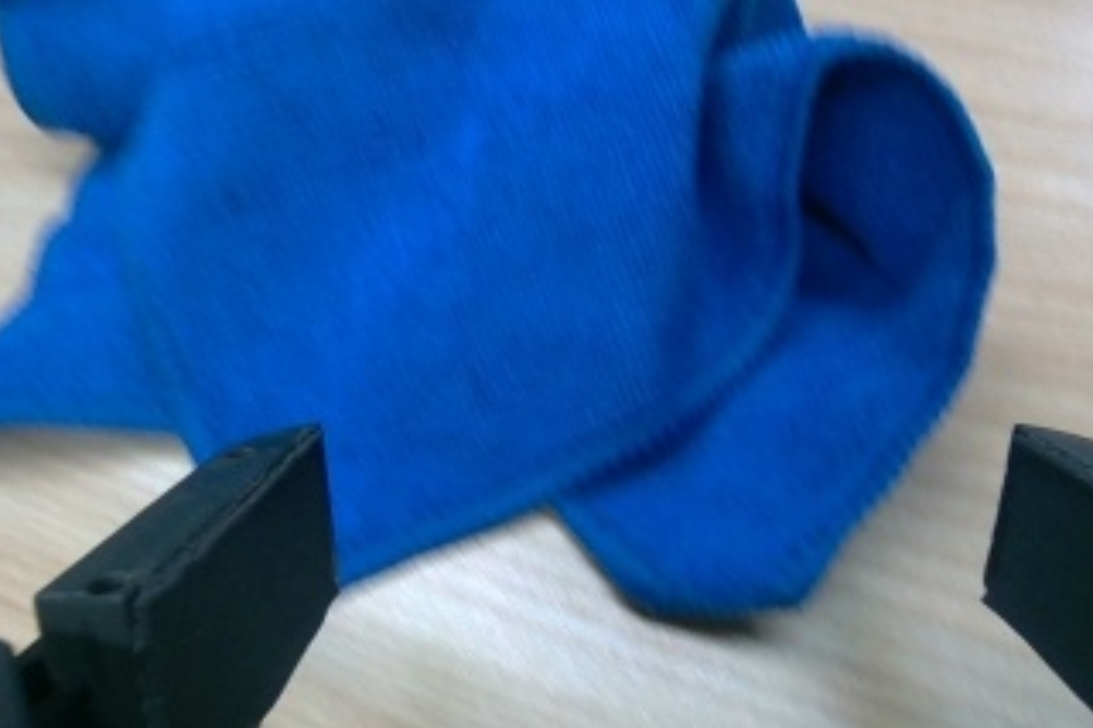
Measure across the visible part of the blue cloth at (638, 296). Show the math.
Real span: about 19.3 cm
Opposite edges: (54, 233), (974, 333)
Apparent span = sqrt((974 - 54)^2 + (333 - 233)^2) = 925 px
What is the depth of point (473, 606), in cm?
12.5
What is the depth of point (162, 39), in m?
0.150
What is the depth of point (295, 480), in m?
0.081
